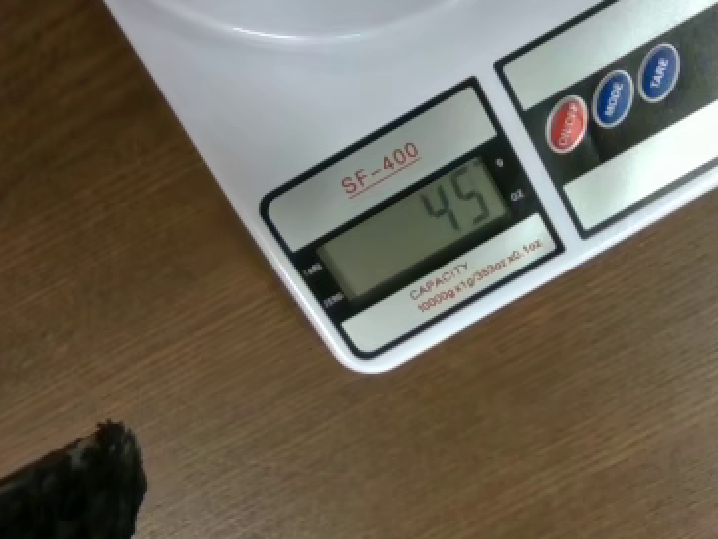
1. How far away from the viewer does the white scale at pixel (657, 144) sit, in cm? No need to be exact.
17
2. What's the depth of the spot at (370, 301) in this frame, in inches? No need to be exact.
7
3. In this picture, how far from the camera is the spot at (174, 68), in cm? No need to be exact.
17
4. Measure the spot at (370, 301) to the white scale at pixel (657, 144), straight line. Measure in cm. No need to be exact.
9
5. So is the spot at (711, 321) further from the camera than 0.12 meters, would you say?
Yes.
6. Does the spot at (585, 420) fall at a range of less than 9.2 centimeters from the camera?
No.
